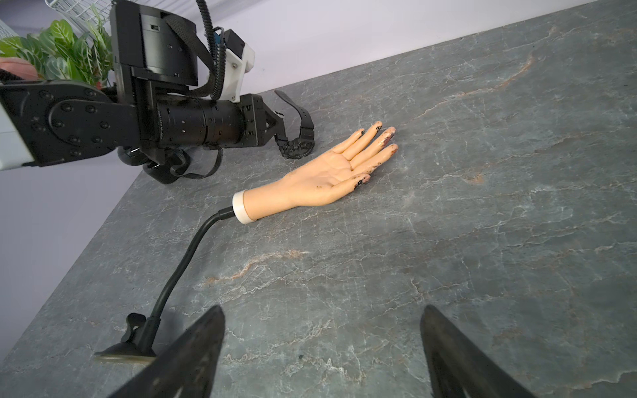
> From the wrist camera view, how far is the watch at pixel x=300, y=147 from the fingertips?
321mm.
> Compared with the jaws, is the black gooseneck stem at pixel x=178, y=269 on the left or the right?
Left.
> Along the line the hand is pointing, how far ahead of the fingertips does the black gooseneck stem at pixel x=178, y=269 lie?
178mm.
